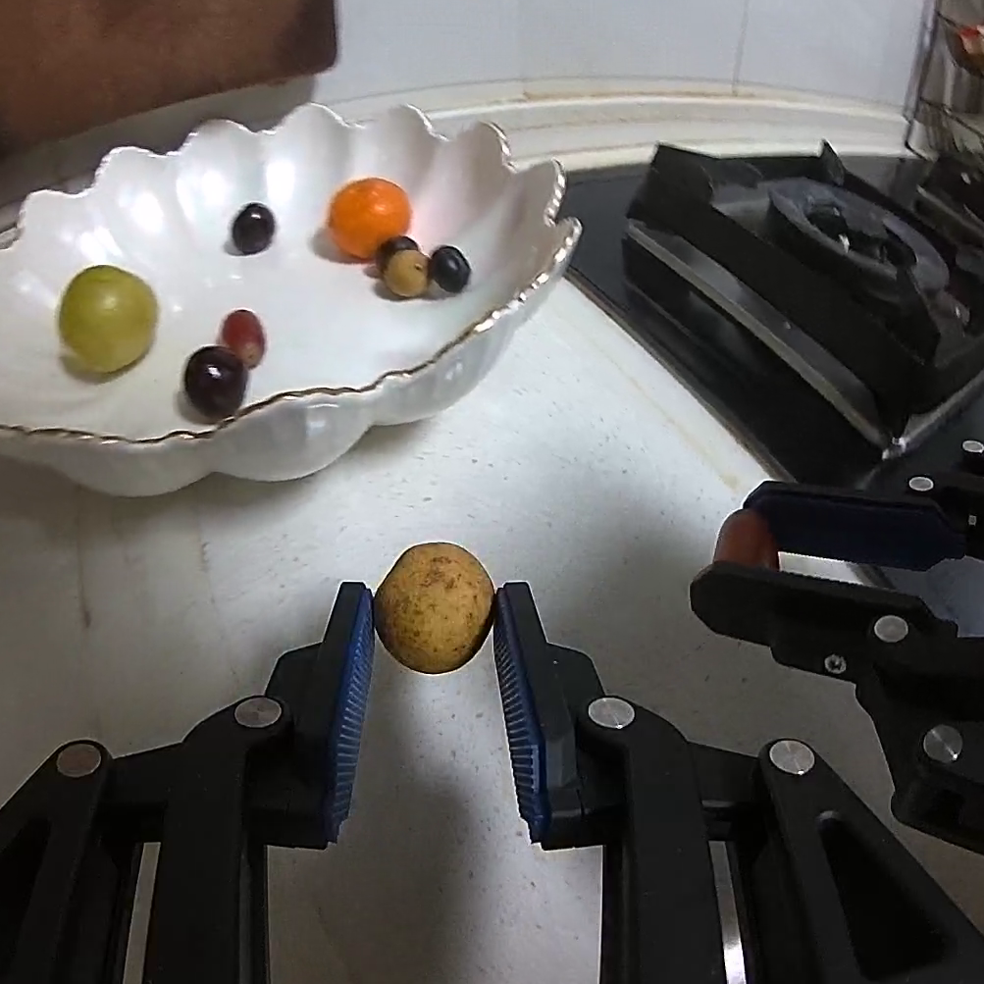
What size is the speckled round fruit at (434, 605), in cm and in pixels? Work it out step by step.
Actual size: about 2.7 cm
Opposite edges: (434, 543), (434, 675)
Size in the image = 675 - 543 = 132 px
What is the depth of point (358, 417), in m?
0.165
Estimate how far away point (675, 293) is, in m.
0.293
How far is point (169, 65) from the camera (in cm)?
26.7
